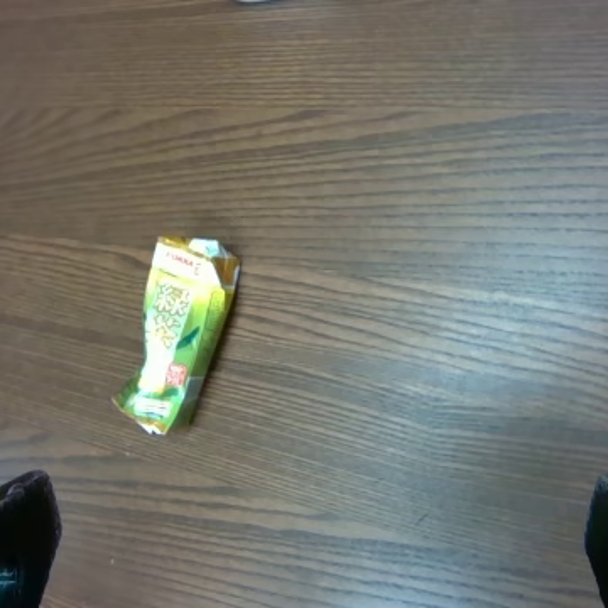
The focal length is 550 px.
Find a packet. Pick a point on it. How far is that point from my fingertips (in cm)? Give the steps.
Where the fingertips would meet: pixel (317, 502), depth ~ 9.5 cm
Packet: pixel (195, 267), depth ~ 38.5 cm
Forward = object depth - fingertip depth = 38.5 - 9.5 = 29.0 cm
Right of the fingertips ~ -8.7 cm
Down from the fingertips ~ -5.8 cm
Total distance = sqrt(forward**2 + right**2 + down**2) = sqrt(29.0**2 + (-8.7)**2 + (-5.8)**2) = 30.8 cm
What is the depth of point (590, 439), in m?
0.321
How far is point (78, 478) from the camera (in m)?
0.445
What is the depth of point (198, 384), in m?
0.394
